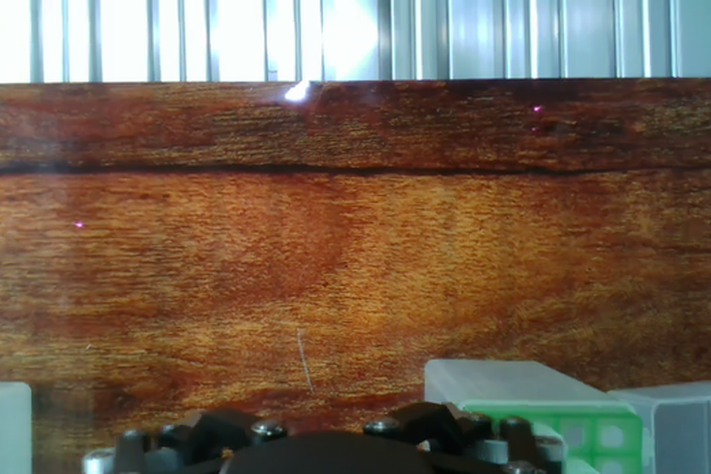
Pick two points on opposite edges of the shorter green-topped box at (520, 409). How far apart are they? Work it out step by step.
True size ≈ 14.1 cm
Edges: (427, 366), (640, 466)
Size in the image = √((640 - 427)² + (466 - 366)²) = 235 px
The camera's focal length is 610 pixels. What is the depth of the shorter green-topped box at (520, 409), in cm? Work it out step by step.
Depth = focal length × true size / size in the image = 610 × 14.1 / 235 = 36.6 cm
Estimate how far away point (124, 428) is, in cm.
42.2
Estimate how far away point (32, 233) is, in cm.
42.1
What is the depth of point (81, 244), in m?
0.42
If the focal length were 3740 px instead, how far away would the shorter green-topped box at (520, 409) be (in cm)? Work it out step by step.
Depth = focal length × true size / size in the image = 3740 × 14.1 / 235 = 224.4 cm
